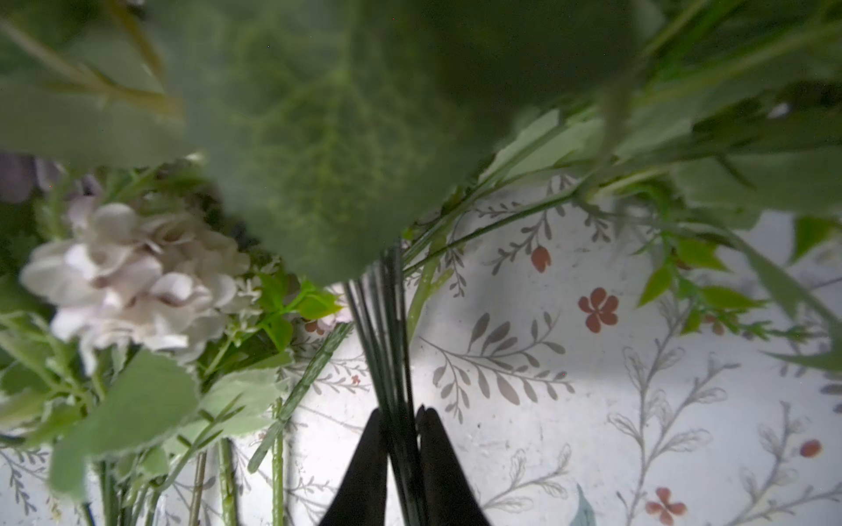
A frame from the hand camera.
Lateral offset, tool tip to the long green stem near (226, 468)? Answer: Left: 0.09 meters.
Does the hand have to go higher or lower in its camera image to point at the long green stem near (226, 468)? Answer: Down.
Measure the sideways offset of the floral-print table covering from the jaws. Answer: Right: 0.09 meters.
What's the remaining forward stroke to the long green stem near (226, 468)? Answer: About 0.03 meters.
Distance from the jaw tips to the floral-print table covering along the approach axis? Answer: About 0.02 meters.
